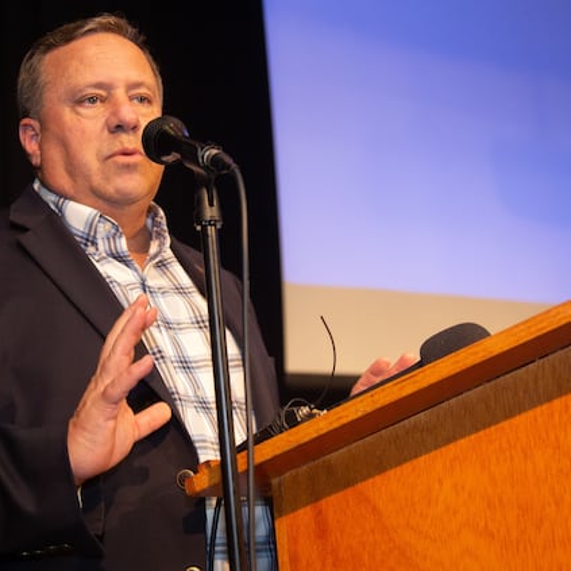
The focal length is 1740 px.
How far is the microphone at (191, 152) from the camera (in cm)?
170.8
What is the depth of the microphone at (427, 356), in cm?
164.7
